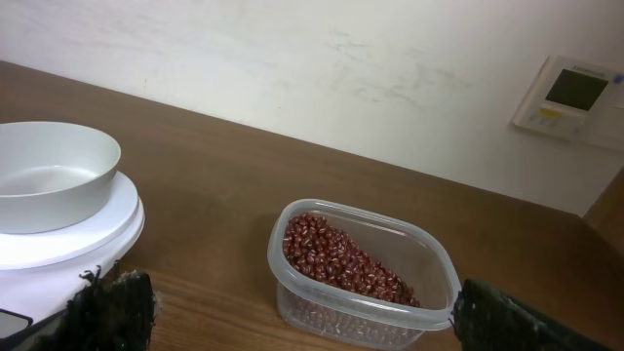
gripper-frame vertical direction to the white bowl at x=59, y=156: down
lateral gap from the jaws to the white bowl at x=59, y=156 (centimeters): 24.6 to the left
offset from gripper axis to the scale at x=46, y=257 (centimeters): 19.8 to the left and 8.3 down
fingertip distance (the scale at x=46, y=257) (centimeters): 24.3
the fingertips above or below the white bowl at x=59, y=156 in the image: below
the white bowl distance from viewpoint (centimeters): 30.7
